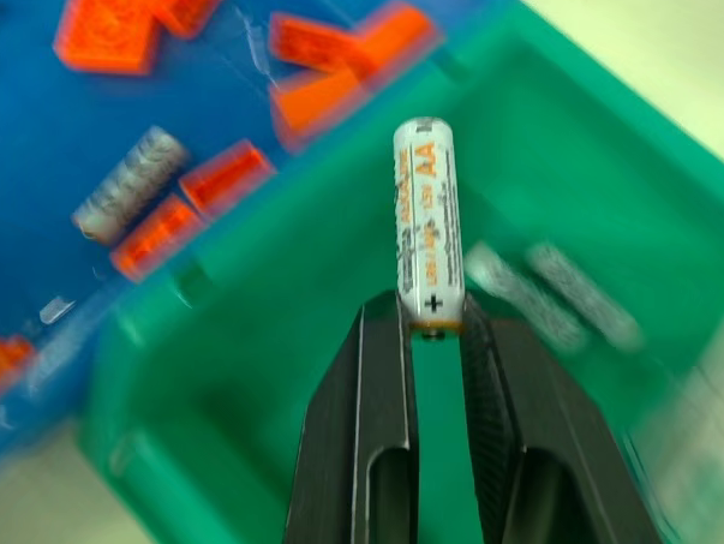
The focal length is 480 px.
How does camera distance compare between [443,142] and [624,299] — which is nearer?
[443,142]

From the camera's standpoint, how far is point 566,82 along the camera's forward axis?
13.2cm

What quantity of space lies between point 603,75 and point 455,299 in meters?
0.088

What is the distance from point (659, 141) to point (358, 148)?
0.083 m

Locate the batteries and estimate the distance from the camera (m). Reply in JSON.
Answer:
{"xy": [530, 298], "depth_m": 0.168}

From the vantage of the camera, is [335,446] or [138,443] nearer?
[335,446]

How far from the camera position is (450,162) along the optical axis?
0.107m

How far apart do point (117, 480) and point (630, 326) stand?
0.160 m

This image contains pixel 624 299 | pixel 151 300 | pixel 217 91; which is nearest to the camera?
pixel 151 300

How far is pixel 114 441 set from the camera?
11.6cm

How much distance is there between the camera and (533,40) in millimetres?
133

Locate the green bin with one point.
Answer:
[546, 198]

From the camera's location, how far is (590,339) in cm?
16.5

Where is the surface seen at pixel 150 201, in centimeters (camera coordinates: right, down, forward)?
(-8.1, -2.7, 18.0)

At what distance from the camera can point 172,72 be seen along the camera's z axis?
20.4 cm

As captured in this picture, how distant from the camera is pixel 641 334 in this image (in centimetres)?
15.4

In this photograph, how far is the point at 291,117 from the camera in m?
0.171

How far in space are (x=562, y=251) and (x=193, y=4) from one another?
18.8 cm

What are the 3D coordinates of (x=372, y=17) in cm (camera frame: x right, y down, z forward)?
(0.5, -10.6, 19.6)
